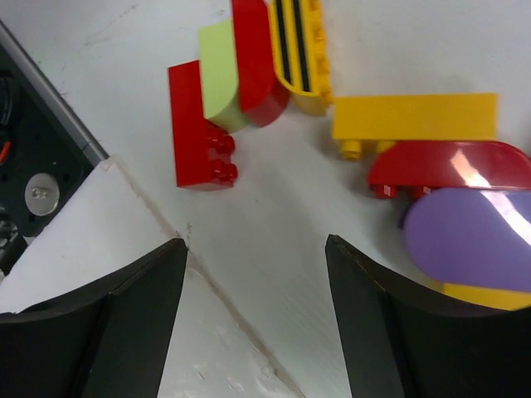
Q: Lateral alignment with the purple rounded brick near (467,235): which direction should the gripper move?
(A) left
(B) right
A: B
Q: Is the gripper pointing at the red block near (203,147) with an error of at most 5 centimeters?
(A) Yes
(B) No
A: A
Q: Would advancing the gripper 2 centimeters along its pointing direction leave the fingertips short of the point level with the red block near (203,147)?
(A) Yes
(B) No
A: A
